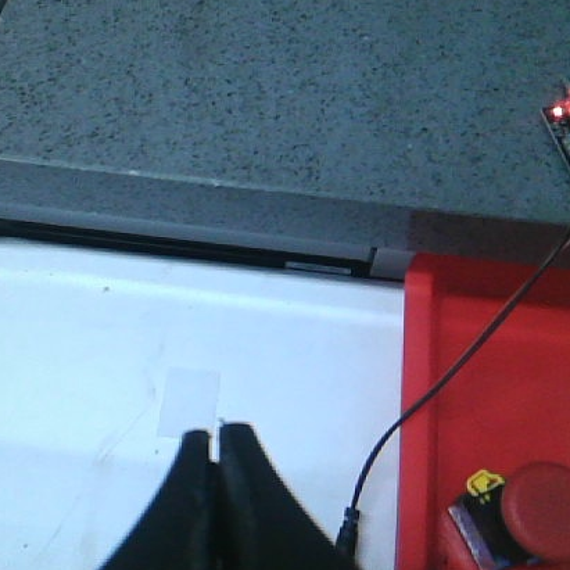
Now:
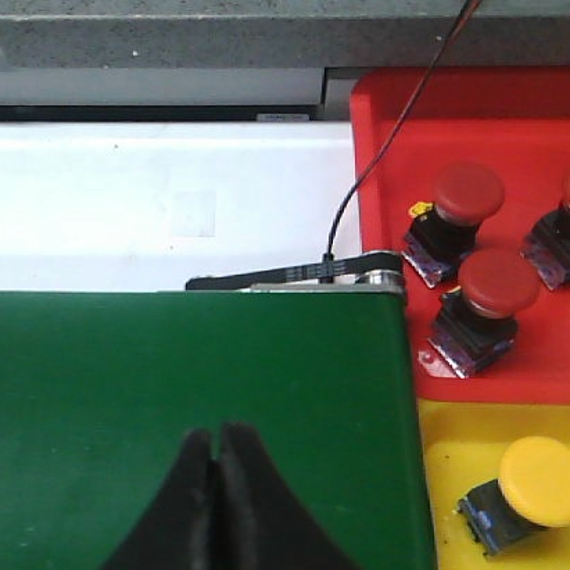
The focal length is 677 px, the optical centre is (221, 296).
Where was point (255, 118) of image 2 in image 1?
[283, 266]
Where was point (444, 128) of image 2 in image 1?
[524, 318]
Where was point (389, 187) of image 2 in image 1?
[442, 403]
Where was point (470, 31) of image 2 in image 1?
out of view
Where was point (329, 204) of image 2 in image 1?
[362, 414]
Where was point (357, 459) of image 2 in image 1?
out of view
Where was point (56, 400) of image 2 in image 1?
out of view
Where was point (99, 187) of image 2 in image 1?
[78, 348]
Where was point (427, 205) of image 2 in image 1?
[492, 479]
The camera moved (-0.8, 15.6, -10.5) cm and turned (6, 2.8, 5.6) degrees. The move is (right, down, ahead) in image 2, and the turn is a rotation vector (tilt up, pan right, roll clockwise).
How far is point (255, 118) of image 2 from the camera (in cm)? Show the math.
Same point in image 1: (283, 266)
Lens distortion: small
Corrected for the turn = (283, 266) rotated by (-6, -2.8, -5.6) degrees = (250, 333)
Parallax in y = 333 - 118 = 215 px
Pixels from centre = 333 - 296 = 37 px
Depth = (focal length · move down - pixels from centre · move ahead) / parallax = (677 · 15.6 - 37 · (-10.5)) / 215 = (10561.2 - (-388.5)) / 215 = 10949.7 / 215 = 50.9 cm
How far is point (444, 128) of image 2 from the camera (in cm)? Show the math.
Same point in image 1: (524, 318)
Lens distortion: small
Corrected for the turn = (524, 318) rotated by (-6, -2.8, -5.6) degrees = (491, 360)
Parallax in y = 360 - 128 = 232 px
Pixels from centre = 360 - 296 = 64 px
Depth = (focal length · move down - pixels from centre · move ahead) / parallax = (677 · 15.6 - 64 · (-10.5)) / 232 = (10561.2 - (-672)) / 232 = 11233.2 / 232 = 48.4 cm
